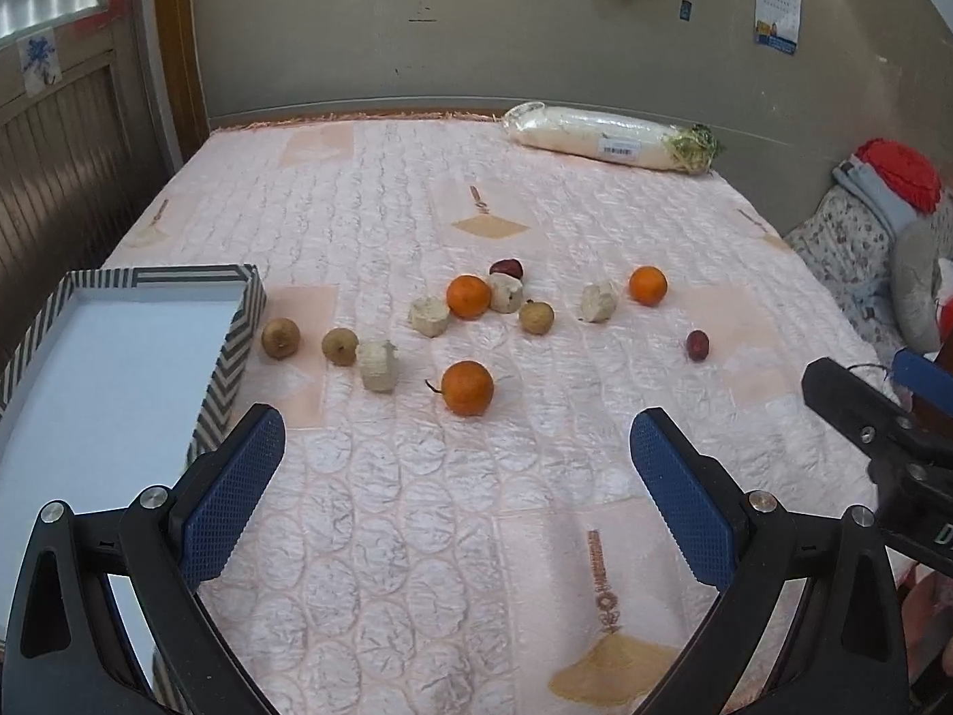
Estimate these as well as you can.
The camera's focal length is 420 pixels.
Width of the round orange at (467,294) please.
33mm.
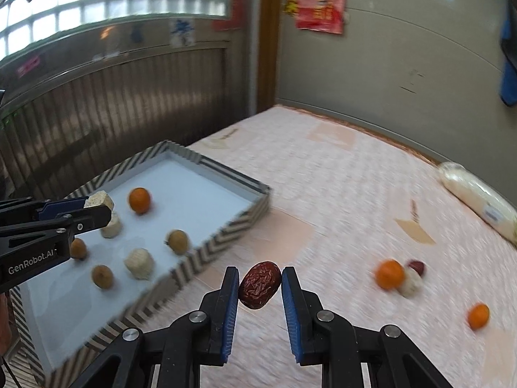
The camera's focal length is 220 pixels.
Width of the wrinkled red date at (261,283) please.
18mm.
